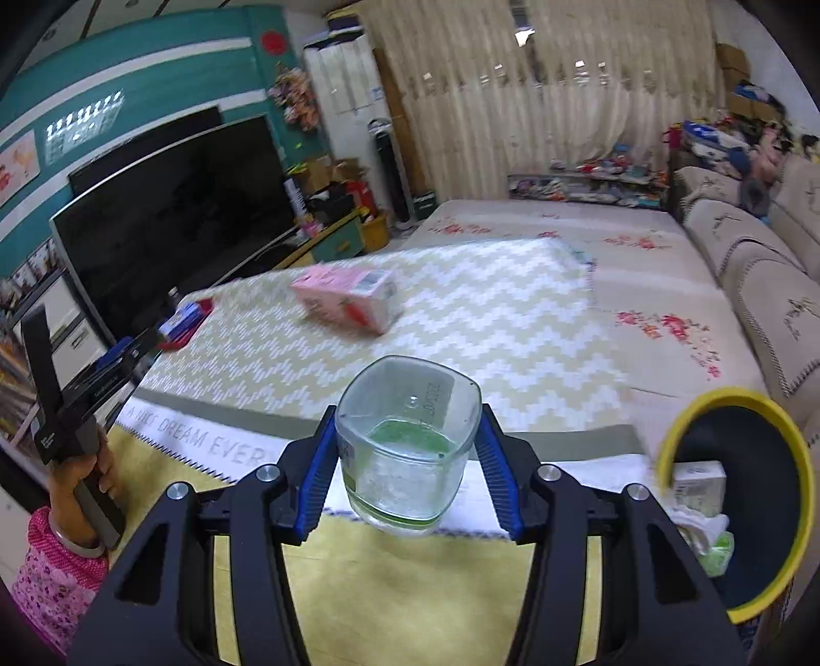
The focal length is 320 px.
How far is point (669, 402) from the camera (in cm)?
64.4
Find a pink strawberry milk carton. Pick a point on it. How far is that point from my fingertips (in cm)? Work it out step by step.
Where the fingertips would meet: at (409, 422), depth ≈ 12.9 cm
Pink strawberry milk carton: at (363, 297), depth ≈ 28.4 cm
Forward = object depth - fingertip depth = 28.4 - 12.9 = 15.5 cm
Right of the fingertips ≈ -4.1 cm
Down from the fingertips ≈ -7.1 cm
Distance = √(forward² + right² + down²) = √(15.5² + (-4.1)² + (-7.1)²) = 17.5 cm
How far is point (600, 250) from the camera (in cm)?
132.7
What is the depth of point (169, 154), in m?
1.066
